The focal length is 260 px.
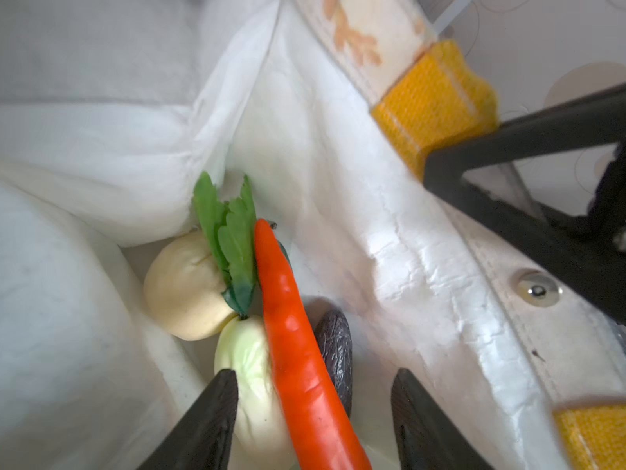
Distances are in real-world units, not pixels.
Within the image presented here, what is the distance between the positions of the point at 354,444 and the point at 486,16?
0.598 metres

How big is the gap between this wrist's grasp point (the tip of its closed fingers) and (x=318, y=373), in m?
0.071

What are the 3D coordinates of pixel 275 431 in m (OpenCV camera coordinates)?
(-0.025, 0.120, 0.171)

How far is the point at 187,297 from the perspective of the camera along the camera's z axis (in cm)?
17.0

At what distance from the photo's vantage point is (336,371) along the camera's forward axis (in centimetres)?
16.9

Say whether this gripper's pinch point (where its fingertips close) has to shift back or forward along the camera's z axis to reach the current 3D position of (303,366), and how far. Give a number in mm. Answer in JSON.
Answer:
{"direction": "forward", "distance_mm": 64}

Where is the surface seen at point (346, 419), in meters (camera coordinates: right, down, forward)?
(0.021, 0.105, 0.160)

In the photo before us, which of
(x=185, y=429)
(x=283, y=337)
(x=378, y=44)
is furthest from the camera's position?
(x=283, y=337)

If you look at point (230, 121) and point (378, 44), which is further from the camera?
point (230, 121)

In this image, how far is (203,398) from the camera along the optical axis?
0.076 metres

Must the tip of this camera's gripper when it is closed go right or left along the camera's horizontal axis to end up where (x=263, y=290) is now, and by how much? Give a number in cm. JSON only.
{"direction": "left", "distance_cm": 3.1}

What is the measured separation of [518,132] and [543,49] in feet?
1.623

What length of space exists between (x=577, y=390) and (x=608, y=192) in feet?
0.259

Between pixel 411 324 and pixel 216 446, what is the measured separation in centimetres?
10.8

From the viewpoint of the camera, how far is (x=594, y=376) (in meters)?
0.103

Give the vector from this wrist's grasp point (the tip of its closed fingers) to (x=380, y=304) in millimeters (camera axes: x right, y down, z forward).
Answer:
(39, -14, 57)

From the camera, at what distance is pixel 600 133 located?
0.072 m

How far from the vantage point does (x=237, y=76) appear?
107 millimetres

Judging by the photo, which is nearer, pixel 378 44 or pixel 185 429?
pixel 185 429

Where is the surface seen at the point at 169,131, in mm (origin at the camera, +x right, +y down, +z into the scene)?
(-43, -29, 79)

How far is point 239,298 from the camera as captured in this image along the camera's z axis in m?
0.171

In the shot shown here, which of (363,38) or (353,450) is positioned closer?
(363,38)

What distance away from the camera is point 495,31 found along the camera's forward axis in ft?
1.432

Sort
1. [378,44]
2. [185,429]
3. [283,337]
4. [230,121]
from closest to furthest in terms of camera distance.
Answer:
1. [185,429]
2. [378,44]
3. [230,121]
4. [283,337]

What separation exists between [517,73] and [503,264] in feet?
1.649

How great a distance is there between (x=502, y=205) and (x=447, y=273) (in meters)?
0.041

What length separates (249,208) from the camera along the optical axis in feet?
0.571
